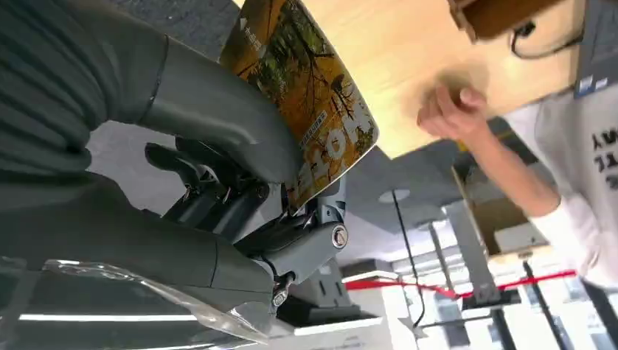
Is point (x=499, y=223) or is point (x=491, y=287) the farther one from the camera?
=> point (x=491, y=287)
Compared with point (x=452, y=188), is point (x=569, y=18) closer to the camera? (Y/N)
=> Y
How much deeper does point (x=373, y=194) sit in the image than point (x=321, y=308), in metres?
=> 1.84
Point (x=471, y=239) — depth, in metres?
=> 2.99
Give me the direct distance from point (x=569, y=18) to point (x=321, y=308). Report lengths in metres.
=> 0.87
